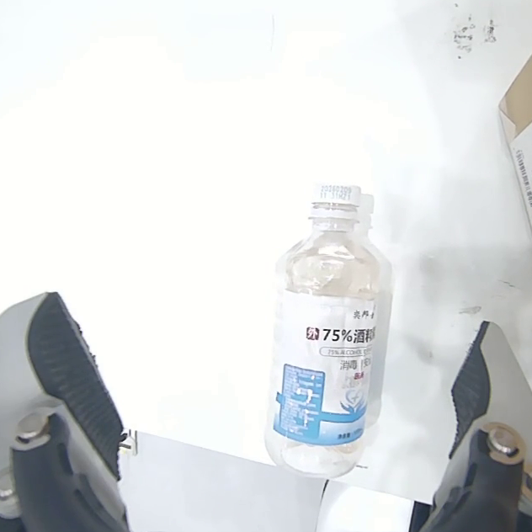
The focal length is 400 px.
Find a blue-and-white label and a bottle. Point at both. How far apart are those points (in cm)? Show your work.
Blue-and-white label: pixel (323, 334), depth ≈ 22.9 cm
Bottle: pixel (327, 279), depth ≈ 23.0 cm
Gap in the image plane ≈ 3.2 cm
Depth gap = 23.0 - 22.9 = 0.1 cm
Total distance = √(gap in the image plane² + depth gap²) = √(3.2² + 0.1²) = 3.2 cm
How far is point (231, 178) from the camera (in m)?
0.294
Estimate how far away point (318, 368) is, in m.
0.232
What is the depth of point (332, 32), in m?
0.257
